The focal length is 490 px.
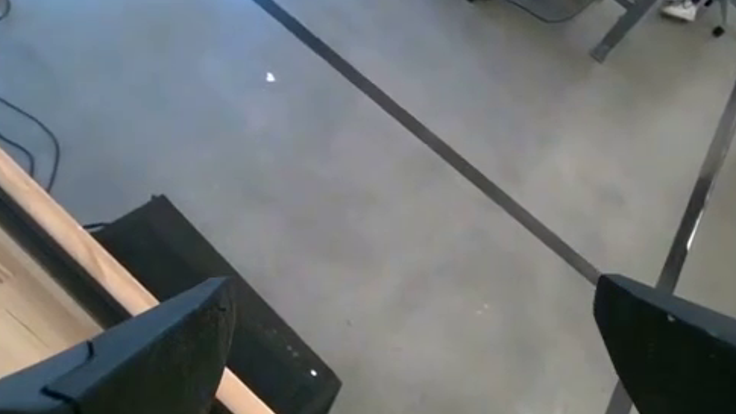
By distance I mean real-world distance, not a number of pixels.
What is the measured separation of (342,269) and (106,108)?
37.21 inches

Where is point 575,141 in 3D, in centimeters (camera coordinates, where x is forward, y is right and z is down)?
(236.5, 100.8, -31.7)

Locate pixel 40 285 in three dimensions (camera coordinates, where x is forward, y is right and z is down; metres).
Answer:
(0.411, -0.274, 0.066)

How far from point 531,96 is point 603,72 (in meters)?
0.65

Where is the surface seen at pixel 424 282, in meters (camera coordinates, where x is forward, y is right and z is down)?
(1.676, 0.193, 0.259)

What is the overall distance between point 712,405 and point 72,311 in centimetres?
45.3

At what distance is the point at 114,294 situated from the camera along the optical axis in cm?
42.4

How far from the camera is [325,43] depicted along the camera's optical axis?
215.3cm

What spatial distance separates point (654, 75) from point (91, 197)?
3066 millimetres

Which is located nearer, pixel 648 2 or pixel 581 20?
pixel 648 2

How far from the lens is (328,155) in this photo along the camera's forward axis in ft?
5.99

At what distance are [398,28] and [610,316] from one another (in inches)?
96.39

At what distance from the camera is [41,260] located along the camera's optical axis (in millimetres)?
421

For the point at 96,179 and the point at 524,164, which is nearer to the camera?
the point at 96,179

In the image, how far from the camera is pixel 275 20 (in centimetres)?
213.3

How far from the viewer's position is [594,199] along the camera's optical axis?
217.6cm

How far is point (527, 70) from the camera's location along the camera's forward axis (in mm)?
2551

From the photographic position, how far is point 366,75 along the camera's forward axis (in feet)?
6.98

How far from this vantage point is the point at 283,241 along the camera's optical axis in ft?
5.19

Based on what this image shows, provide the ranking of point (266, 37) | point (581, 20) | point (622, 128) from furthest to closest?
point (581, 20)
point (622, 128)
point (266, 37)

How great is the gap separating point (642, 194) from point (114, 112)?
2262 mm

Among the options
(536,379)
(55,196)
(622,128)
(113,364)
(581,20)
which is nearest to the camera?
(113,364)

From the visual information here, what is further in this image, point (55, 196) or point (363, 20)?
point (363, 20)
